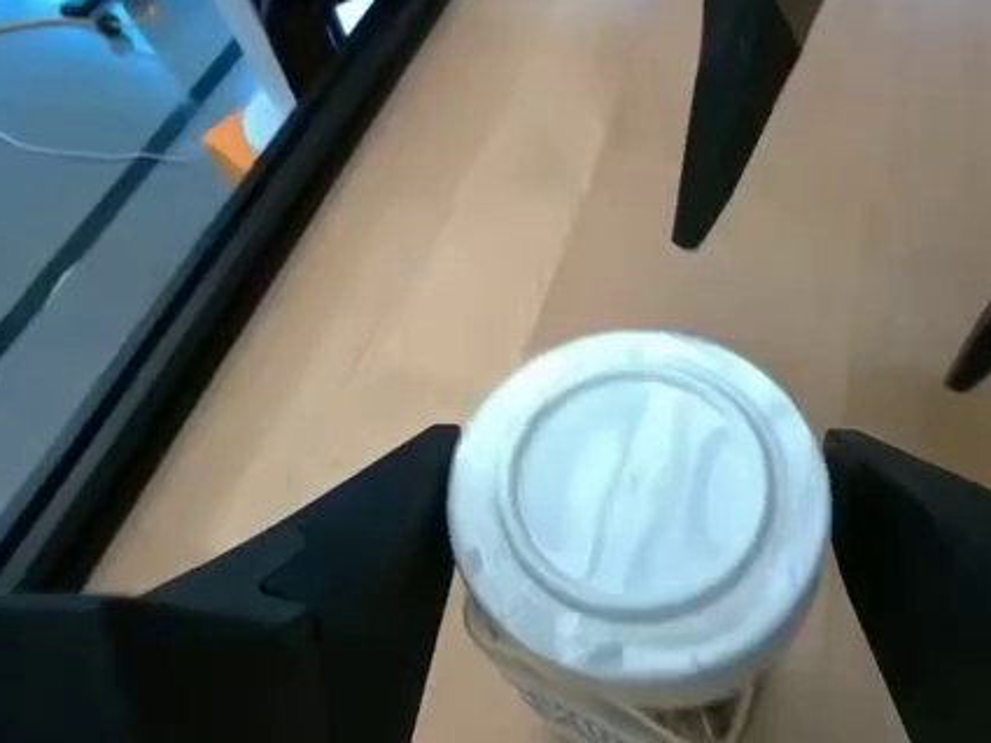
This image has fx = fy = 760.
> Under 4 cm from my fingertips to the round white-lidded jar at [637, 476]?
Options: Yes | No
Yes
